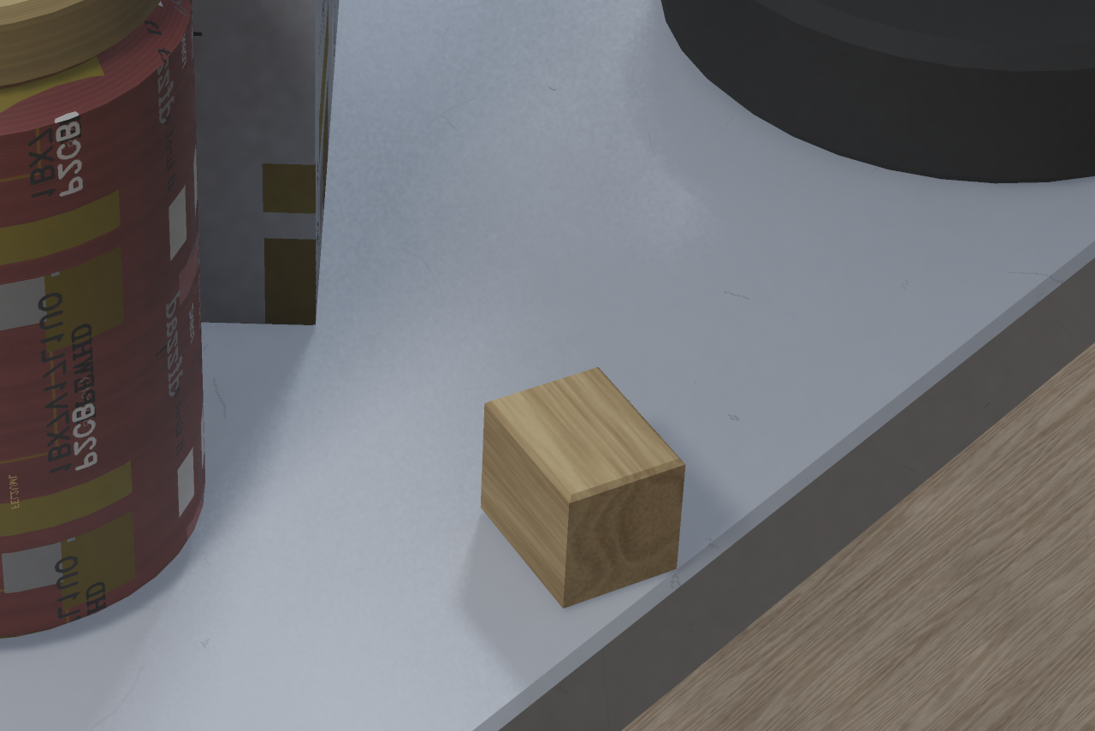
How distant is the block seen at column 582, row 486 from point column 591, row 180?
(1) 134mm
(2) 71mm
1
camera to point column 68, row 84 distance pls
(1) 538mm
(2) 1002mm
1
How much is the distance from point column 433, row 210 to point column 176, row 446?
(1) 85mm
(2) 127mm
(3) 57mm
2
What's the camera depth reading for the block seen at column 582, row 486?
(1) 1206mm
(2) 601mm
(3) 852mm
2
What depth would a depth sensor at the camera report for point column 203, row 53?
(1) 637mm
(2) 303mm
1
